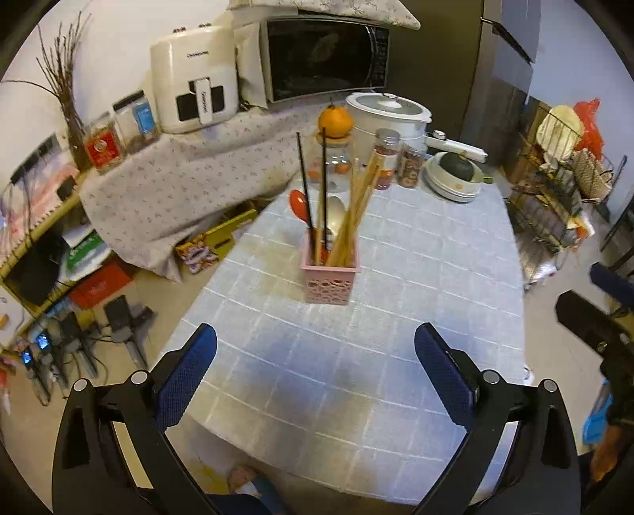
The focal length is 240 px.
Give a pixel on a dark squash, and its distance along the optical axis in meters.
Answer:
[456, 174], 0.507 meters

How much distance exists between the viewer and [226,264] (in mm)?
441

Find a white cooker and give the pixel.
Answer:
(386,115)

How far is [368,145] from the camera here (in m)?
0.572

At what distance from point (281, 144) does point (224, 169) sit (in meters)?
0.191

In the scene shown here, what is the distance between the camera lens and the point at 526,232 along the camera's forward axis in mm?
612

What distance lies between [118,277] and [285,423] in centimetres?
79.0

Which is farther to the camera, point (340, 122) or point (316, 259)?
point (340, 122)

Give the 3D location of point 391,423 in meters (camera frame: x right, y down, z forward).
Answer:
(0.104, 0.228, 0.273)

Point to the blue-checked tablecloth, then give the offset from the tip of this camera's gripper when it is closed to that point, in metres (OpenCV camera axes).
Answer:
(396, 337), offset (0.126, 0.087, 0.225)

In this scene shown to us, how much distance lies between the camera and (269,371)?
0.323m

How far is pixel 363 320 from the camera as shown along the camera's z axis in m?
0.375

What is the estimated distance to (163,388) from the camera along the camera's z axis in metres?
0.062

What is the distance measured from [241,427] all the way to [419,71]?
1.150 metres

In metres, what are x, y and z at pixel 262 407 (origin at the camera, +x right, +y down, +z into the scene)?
(-0.076, 0.207, 0.289)

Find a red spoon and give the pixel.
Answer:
(299, 206)

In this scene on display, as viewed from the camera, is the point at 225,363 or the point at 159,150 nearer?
the point at 225,363

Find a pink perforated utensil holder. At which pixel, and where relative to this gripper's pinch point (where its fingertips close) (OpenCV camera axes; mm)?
[330,279], offset (19, -7, 203)

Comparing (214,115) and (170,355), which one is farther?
(214,115)

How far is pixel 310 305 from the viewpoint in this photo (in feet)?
1.285

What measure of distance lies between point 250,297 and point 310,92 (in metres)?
0.574

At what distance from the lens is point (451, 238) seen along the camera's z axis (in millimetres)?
482
